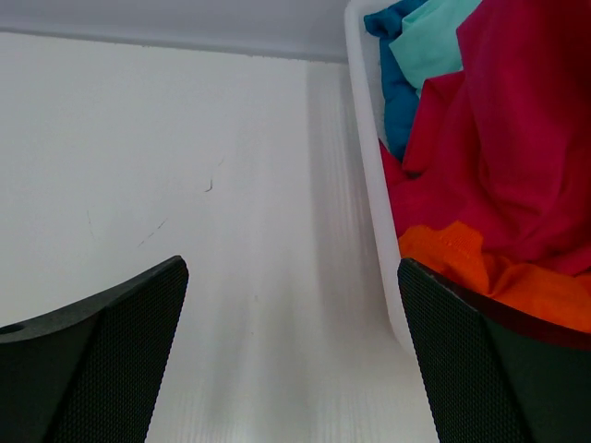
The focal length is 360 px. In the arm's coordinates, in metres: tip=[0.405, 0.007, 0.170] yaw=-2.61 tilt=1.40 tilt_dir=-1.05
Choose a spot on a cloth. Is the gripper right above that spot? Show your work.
Cloth: pixel (555, 297)
Where the gripper would land: (277, 343)
Error right in the picture ~ 0.150 m
Error up in the picture ~ 0.004 m
Picture right, in the arm's axes = (cos(yaw), sin(yaw)) = (cos(-2.61), sin(-2.61)) = (-0.862, -0.507)
Picture up, in the arm's axes = (-sin(yaw), cos(yaw)) = (0.507, -0.862)
Move = error right * picture right + error up * picture up = 0.150 * (-0.862, -0.507) + 0.004 * (0.507, -0.862) = (-0.127, -0.079) m
Goal = tip + move = (0.405, 0.007) + (-0.127, -0.079) = (0.278, -0.072) m
Length of the move = sqrt((-0.127)**2 + (-0.079)**2) = 0.150 m
Lined up (within 0.02 m)? 0.150 >= 0.02, so no
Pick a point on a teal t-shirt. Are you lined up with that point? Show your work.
Teal t-shirt: pixel (426, 50)
Where the gripper would land: (277, 343)
Error right in the picture ~ 0.126 m
Error up in the picture ~ 0.244 m
Picture right, in the arm's axes = (cos(yaw), sin(yaw)) = (cos(-2.61), sin(-2.61)) = (-0.862, -0.507)
Picture up, in the arm's axes = (-sin(yaw), cos(yaw)) = (0.507, -0.862)
Move = error right * picture right + error up * picture up = 0.126 * (-0.862, -0.507) + 0.244 * (0.507, -0.862) = (0.015, -0.274) m
Goal = tip + move = (0.405, 0.007) + (0.015, -0.274) = (0.420, -0.267) m
Length of the move = sqrt(0.015**2 + (-0.274)**2) = 0.274 m
Lined up (within 0.02 m)? 0.274 >= 0.02, so no
